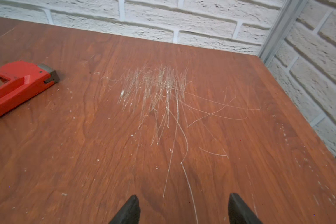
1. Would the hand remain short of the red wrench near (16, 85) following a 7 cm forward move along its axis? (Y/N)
Y
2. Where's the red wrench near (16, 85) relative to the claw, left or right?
Left
